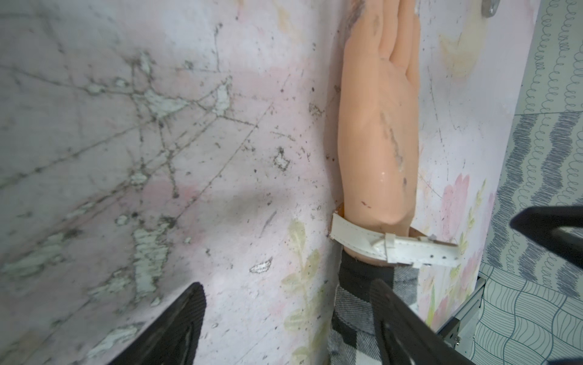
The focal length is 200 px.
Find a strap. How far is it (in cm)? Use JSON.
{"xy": [416, 251], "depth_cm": 11.2}
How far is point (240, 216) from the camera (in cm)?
11.2
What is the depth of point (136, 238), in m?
0.086
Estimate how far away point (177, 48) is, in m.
0.084
